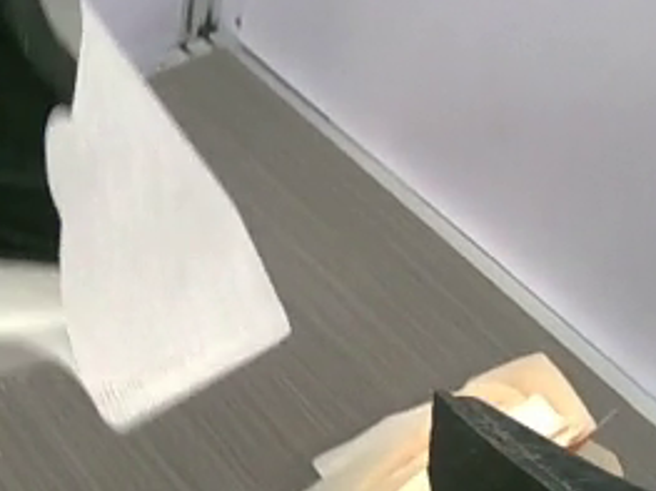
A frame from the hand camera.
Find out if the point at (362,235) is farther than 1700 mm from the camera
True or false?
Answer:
False
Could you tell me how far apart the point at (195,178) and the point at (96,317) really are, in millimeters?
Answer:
43 mm
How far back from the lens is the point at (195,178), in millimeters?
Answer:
231 mm
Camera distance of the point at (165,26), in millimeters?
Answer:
1025 mm
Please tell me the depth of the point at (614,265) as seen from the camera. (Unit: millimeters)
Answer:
775 mm
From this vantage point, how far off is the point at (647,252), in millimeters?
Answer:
750 mm
